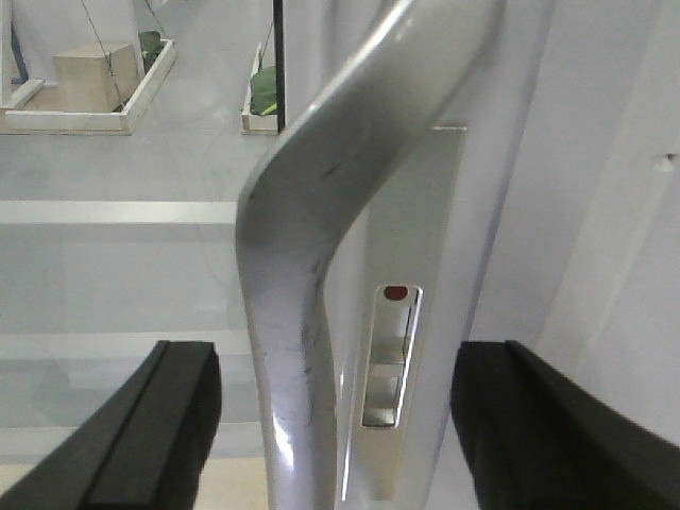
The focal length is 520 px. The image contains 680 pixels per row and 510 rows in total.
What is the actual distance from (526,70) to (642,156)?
2.24 inches

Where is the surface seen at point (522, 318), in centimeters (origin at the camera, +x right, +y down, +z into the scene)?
(8.7, 3.7, 24.7)

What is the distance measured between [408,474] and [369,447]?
38 millimetres

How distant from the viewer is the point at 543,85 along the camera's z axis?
190 millimetres

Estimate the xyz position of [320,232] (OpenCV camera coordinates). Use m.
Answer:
(-0.004, -0.002, 0.134)

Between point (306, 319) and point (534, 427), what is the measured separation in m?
0.086

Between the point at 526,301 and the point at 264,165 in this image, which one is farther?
the point at 526,301

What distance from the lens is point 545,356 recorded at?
257 mm

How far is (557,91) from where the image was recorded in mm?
190

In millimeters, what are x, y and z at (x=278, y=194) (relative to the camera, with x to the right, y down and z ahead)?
(-14, -11, 128)

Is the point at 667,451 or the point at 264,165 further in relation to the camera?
the point at 264,165

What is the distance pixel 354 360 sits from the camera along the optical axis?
25.5 cm

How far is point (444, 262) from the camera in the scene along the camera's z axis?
22.7 centimetres

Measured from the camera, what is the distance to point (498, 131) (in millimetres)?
198

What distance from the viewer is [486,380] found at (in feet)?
0.312

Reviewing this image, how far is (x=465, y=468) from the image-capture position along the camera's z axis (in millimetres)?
310

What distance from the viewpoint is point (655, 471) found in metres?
0.066

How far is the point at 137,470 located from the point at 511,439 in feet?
0.180

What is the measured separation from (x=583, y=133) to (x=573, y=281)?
70 millimetres

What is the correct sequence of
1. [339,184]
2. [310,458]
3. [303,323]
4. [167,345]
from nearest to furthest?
[167,345] < [339,184] < [303,323] < [310,458]

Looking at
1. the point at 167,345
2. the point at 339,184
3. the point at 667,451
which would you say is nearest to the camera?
the point at 667,451

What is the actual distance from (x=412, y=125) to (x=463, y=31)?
0.027 meters

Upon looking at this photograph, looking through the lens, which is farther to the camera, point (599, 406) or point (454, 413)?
point (454, 413)
